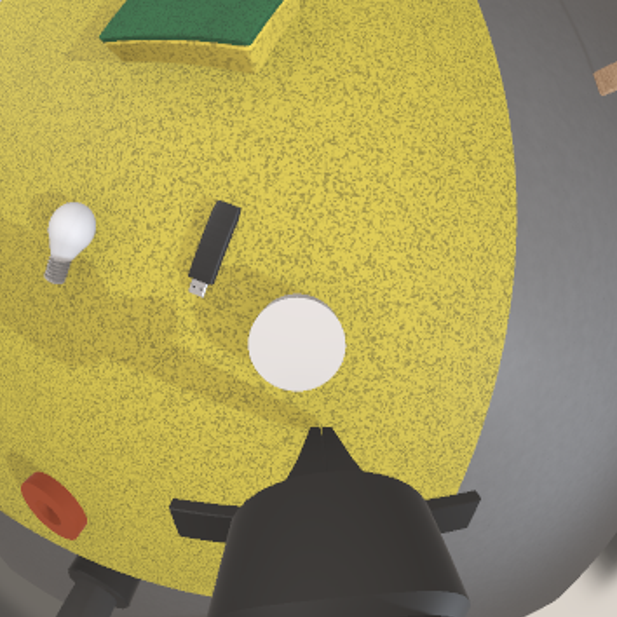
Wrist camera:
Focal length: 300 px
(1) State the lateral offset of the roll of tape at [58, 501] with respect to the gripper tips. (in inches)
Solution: 8in left
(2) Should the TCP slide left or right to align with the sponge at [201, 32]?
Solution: left
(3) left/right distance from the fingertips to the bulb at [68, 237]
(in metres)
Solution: 0.12m left
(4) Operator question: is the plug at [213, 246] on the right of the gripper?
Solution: no
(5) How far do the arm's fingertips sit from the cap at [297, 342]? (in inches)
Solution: 2in
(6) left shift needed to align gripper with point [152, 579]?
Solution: yes
